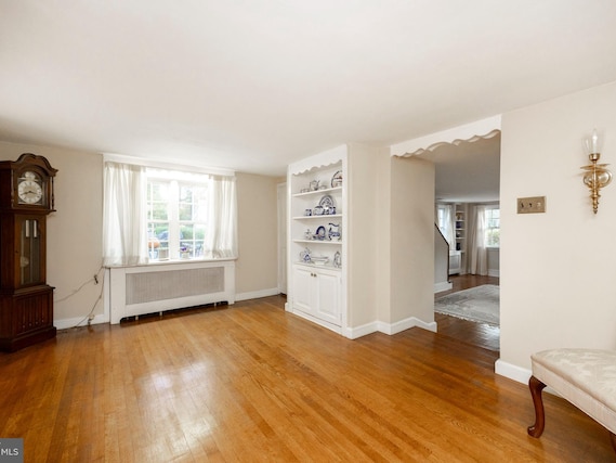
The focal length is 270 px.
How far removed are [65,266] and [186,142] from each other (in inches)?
90.8

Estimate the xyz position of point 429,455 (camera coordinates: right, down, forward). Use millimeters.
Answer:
(687, 1282, 1609)

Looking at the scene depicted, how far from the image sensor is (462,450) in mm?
1658

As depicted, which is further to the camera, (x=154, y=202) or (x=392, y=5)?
(x=154, y=202)

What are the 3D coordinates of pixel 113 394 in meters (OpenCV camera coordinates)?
(-1.54, 1.28, 2.09)

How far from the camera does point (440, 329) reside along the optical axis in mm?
3972

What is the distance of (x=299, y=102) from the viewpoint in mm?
2208

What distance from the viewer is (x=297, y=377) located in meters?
2.41

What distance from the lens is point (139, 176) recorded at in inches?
152

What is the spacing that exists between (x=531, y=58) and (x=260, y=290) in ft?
15.5

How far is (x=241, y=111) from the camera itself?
2347mm

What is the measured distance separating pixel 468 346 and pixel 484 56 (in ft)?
9.46

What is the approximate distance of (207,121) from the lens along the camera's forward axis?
102 inches

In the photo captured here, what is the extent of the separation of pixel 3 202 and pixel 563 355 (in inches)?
195

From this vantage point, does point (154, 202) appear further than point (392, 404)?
Yes

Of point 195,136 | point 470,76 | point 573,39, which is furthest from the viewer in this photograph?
point 195,136

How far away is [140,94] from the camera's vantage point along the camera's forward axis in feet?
6.63

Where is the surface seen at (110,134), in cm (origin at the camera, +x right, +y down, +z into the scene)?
(-218, -106, 291)

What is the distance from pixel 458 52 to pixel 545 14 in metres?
0.37

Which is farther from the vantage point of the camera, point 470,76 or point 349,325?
point 349,325

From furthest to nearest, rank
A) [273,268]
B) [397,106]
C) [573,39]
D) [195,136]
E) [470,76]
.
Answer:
1. [273,268]
2. [195,136]
3. [397,106]
4. [470,76]
5. [573,39]

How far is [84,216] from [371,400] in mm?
4080

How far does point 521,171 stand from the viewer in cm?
246
